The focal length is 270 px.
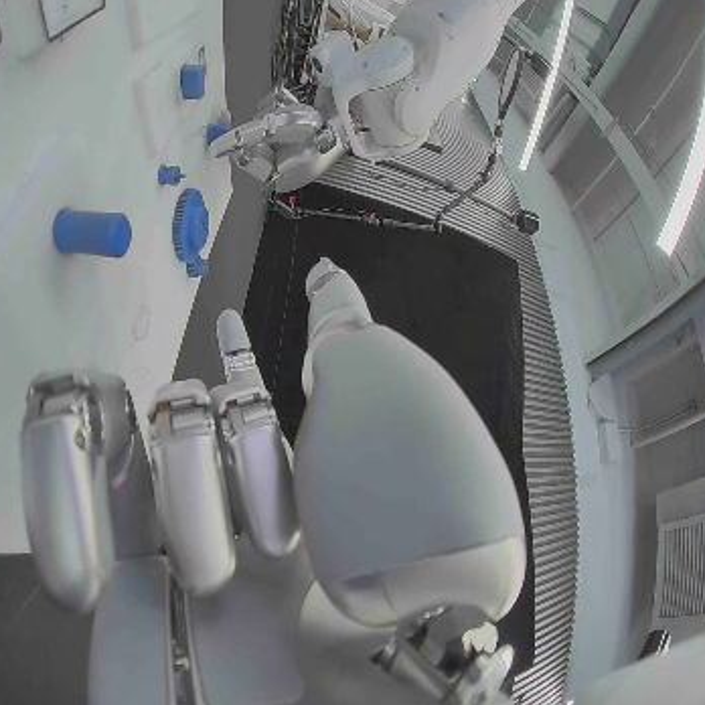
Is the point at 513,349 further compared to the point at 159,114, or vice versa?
the point at 513,349

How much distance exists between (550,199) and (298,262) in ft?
9.28

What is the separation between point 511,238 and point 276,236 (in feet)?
4.78

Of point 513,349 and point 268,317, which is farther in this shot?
point 513,349

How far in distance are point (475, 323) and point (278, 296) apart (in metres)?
0.86

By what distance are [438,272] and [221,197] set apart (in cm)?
103.3

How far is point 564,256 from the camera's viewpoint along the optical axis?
197.6 centimetres

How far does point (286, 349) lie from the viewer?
2.985 feet

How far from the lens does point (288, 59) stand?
1.663 feet

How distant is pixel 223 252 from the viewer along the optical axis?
396 millimetres

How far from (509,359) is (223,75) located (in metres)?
1.35

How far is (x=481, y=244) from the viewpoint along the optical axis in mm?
1335

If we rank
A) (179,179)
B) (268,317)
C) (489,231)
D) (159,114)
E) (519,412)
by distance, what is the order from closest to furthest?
(159,114) → (179,179) → (268,317) → (519,412) → (489,231)

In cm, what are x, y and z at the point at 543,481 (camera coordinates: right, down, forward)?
(97.9, 51.4, 114.9)

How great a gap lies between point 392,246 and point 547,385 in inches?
42.15

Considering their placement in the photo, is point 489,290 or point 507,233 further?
point 507,233

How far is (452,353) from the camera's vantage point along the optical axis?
1100 mm

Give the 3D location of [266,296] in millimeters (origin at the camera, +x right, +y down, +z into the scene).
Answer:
(-305, -160, 932)

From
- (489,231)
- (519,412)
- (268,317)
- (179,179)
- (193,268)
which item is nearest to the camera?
(179,179)

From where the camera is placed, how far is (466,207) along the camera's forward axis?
4.790ft

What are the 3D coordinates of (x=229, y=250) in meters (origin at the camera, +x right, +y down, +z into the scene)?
(-0.211, -0.144, 0.431)

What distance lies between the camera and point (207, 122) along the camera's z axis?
0.750 ft

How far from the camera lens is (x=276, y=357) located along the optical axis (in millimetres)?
902
